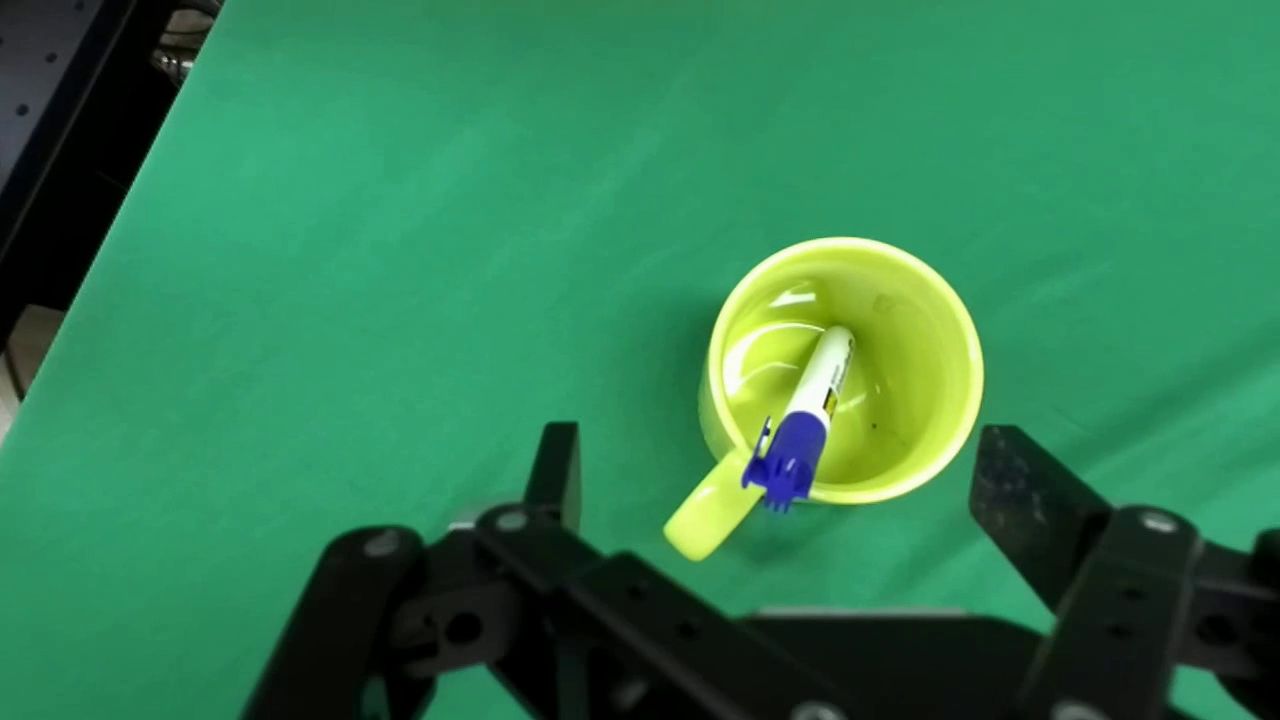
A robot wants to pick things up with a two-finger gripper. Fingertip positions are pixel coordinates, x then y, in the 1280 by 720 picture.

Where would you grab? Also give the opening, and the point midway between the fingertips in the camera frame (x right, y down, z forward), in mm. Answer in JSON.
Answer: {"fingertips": [[714, 478], [992, 440]], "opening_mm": 90, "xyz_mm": [67, 31, 234]}

